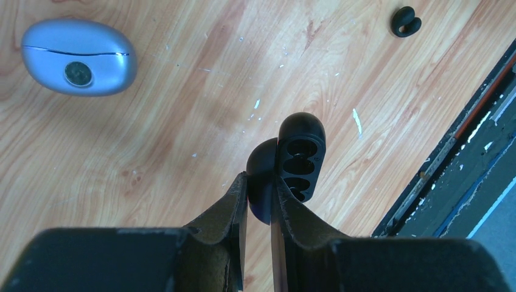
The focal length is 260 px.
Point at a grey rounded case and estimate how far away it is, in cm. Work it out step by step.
Pixel: (78, 53)
Edges: (76, 95), (82, 20)
Size in the image = sqrt((82 - 76)**2 + (95 - 20)**2) = 75 px
Actual size ~ 4.7 cm
Depth = focal length * actual size / size in the image = 260 * 4.7 / 75 = 16.3 cm
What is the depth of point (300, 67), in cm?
22.9
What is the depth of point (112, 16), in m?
0.18
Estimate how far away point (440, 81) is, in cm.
27.4
